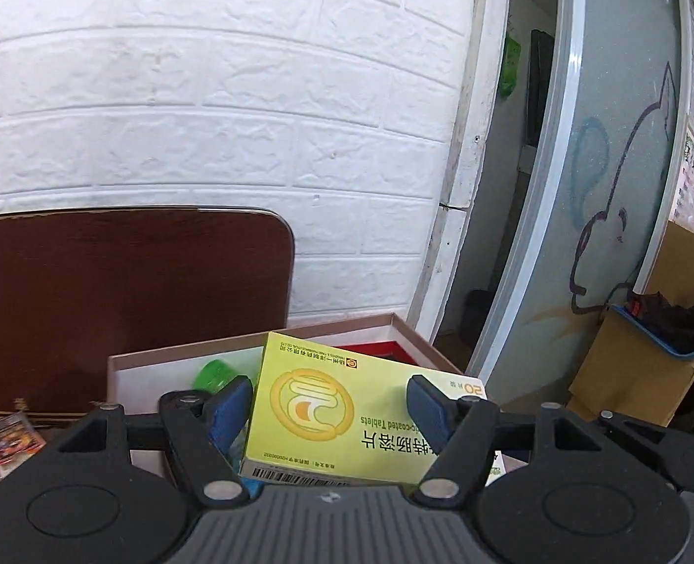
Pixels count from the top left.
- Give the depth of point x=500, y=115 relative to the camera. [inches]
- 59.8 inches
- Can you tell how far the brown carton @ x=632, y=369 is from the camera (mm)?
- 690 millimetres
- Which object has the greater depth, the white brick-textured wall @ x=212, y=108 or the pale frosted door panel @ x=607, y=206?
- the pale frosted door panel
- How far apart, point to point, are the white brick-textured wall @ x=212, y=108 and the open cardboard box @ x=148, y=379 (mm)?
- 251 millimetres
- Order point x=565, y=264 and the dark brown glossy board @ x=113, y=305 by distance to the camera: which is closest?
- the dark brown glossy board @ x=113, y=305
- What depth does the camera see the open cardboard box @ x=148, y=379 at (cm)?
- 27.5 centimetres
